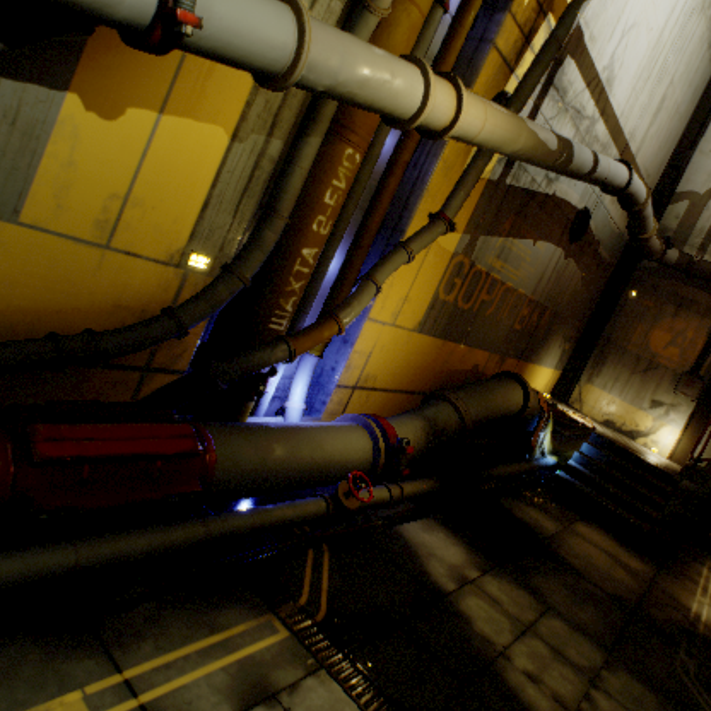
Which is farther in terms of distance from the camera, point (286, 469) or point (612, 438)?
point (612, 438)

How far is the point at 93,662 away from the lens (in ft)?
11.7

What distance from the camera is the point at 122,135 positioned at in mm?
4458

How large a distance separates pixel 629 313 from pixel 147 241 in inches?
517

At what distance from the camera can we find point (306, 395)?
743 centimetres

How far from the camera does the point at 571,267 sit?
1216 centimetres

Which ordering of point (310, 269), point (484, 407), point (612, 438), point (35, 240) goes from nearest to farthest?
point (35, 240) < point (310, 269) < point (484, 407) < point (612, 438)

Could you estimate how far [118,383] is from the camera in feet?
18.0

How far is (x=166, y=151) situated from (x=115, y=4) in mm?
1794

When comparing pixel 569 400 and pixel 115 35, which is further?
pixel 569 400

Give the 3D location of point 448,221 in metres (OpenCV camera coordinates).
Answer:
(1.28, -1.83, 7.22)

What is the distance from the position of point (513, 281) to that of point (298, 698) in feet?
27.1

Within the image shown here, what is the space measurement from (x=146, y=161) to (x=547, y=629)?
6031 mm

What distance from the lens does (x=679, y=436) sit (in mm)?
13016

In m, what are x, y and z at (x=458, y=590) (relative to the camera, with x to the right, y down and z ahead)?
(1.14, 2.50, 5.88)

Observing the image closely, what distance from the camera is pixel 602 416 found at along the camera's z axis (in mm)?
14414

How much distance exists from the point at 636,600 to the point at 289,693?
5.79 meters

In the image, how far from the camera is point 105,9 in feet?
9.79

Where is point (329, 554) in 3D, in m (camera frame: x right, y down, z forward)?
(-0.22, 1.95, 5.57)

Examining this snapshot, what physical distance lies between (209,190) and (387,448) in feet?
12.3

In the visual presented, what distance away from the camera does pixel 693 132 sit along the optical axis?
1354 centimetres

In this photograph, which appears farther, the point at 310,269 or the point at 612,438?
the point at 612,438

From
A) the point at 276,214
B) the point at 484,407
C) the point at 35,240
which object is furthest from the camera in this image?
the point at 484,407
